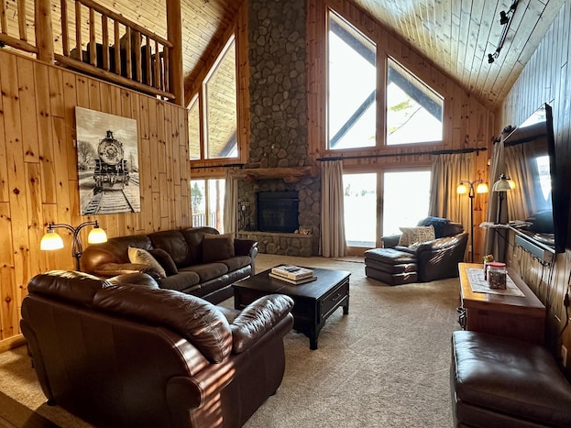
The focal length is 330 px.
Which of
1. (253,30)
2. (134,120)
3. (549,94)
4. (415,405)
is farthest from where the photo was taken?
(253,30)

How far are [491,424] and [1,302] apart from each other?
3.86 metres

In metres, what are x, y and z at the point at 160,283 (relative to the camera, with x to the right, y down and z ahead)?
(-1.25, 0.70, 3.32)

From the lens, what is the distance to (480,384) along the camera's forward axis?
1564 mm

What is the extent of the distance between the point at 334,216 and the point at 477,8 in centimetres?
421

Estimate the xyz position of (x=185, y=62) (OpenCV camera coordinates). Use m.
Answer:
(-2.36, -3.57, 7.87)

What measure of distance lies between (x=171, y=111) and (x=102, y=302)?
149 inches

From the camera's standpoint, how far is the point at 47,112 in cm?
334

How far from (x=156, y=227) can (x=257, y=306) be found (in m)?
3.02

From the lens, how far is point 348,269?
5.72 metres

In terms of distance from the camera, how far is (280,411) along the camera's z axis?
2.05 metres

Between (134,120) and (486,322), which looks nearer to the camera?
(486,322)

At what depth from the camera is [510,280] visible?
106 inches

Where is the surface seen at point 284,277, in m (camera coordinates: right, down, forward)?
(-0.01, 0.65, 3.40)

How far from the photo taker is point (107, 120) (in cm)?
388

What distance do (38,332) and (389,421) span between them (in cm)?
213

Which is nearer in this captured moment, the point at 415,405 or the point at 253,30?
the point at 415,405

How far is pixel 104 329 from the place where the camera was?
1.60 m

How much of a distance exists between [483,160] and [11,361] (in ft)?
22.0

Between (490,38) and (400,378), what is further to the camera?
(490,38)

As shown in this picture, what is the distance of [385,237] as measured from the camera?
5.57 metres

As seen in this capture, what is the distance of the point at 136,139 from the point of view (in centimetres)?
424

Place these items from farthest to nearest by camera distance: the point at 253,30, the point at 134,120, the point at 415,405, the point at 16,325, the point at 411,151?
the point at 253,30, the point at 411,151, the point at 134,120, the point at 16,325, the point at 415,405
